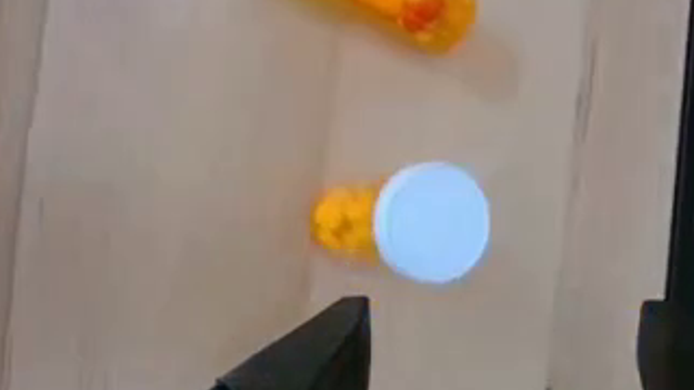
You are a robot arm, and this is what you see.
direct distance the upright orange bottle near 404,222–the surface at 55,63 = 0.103 m
the upright orange bottle near 404,222 camera depth = 0.158 m
the surface at 636,287 distance from viewpoint = 0.258 m
farther from viewpoint the surface at 608,89 vs the surface at 14,334 = the surface at 608,89
the surface at 163,302 range from camera = 0.202 m
depth at the surface at 55,63 = 0.194 m
